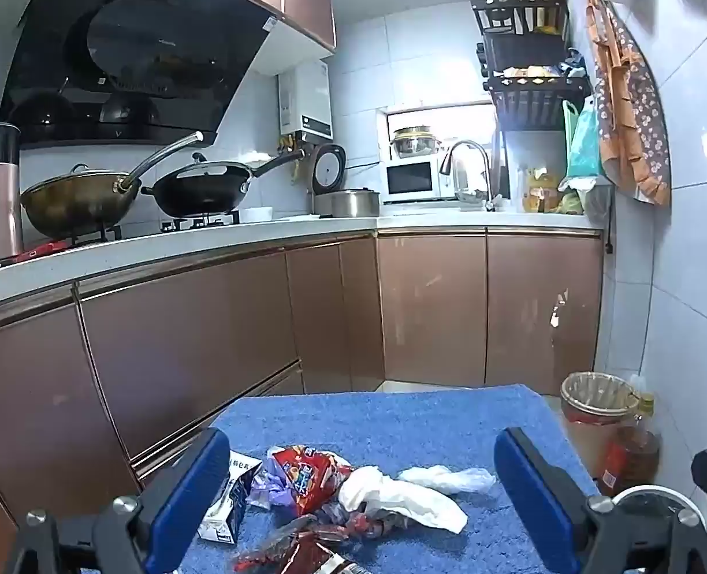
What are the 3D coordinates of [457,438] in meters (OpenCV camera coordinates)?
(0.154, 0.221, 0.474)

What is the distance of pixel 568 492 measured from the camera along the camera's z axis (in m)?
0.063

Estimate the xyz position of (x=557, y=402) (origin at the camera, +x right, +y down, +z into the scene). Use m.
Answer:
(0.814, 0.439, 1.182)

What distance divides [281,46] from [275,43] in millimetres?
40

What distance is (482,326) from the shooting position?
1320 mm

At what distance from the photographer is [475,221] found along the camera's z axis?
1264 mm

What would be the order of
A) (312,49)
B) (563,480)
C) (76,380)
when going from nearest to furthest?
1. (563,480)
2. (76,380)
3. (312,49)

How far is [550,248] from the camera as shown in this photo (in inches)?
45.22

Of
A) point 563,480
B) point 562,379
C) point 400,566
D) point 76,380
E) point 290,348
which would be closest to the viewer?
point 563,480

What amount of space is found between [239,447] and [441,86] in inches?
78.24

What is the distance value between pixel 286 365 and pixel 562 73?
141.4cm

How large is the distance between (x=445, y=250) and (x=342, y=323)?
0.489m

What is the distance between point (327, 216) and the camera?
1.664m

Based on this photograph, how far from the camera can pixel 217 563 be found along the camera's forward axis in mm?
263

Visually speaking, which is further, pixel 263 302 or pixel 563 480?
pixel 263 302

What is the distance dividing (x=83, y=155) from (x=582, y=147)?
1577mm

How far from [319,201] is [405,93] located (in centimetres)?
84.1

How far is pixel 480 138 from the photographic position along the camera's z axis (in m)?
1.739

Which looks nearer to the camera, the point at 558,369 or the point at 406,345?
the point at 558,369

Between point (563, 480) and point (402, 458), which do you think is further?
point (402, 458)

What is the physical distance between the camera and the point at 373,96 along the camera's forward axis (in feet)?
6.247

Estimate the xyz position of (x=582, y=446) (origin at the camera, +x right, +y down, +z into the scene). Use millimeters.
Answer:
(688, 455, 816)

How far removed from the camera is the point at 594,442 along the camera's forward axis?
30.78 inches
